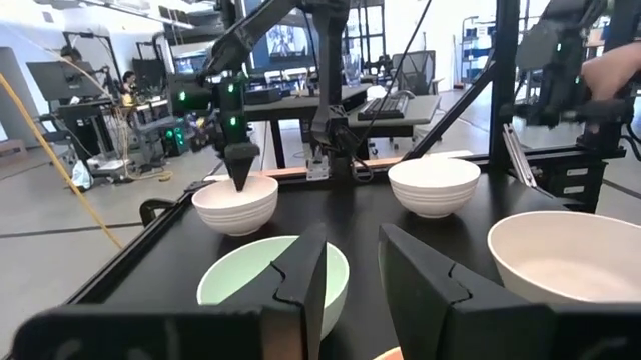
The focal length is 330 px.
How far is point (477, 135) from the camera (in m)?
3.21
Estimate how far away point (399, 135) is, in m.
1.10
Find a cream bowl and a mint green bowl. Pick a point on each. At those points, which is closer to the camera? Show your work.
Cream bowl: at (234, 211), depth ≈ 50.9 cm
Mint green bowl: at (238, 266), depth ≈ 37.3 cm
Comparison: 37.3 < 50.9
Closer to the camera: mint green bowl
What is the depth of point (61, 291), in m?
1.75
